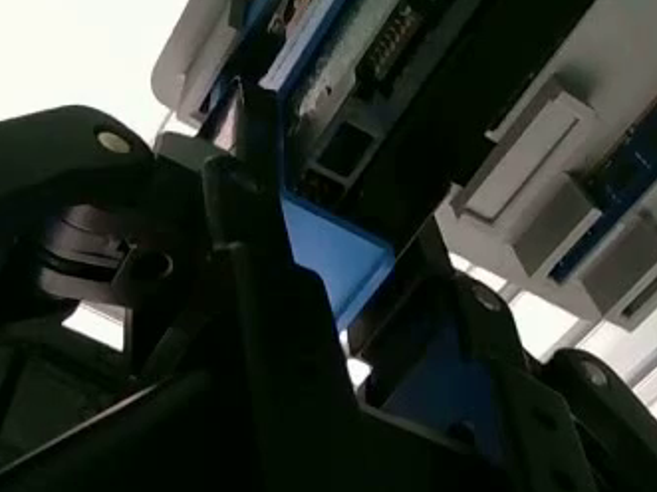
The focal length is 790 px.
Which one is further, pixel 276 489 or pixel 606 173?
pixel 606 173

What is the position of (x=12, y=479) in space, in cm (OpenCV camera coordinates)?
(-2.6, 2.0, 6.5)

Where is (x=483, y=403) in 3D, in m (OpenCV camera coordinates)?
(0.019, 0.019, 0.099)

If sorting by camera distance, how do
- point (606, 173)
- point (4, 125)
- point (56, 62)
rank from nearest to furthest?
point (4, 125), point (56, 62), point (606, 173)

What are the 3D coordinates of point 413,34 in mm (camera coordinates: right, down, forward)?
(13, -32, 118)

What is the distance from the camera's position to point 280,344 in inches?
3.27

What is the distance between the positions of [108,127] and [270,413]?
2.10 inches

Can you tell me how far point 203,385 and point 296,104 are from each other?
0.234 feet

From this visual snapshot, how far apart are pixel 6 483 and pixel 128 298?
45 mm

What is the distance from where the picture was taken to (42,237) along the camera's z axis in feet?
0.327

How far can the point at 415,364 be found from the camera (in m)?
0.124

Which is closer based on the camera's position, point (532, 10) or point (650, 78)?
point (532, 10)

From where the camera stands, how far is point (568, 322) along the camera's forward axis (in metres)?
0.344

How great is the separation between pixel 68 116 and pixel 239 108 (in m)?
0.040

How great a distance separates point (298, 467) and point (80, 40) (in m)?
0.226

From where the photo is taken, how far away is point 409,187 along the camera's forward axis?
12.2cm

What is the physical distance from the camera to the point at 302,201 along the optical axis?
0.393 ft

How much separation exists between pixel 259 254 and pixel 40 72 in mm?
203

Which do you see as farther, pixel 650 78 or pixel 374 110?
pixel 650 78

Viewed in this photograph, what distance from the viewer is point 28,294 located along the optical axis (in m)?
0.099

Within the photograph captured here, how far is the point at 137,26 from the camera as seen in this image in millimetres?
259

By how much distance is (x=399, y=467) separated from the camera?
0.281 feet

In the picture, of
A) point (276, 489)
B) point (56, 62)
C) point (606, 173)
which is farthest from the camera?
point (606, 173)
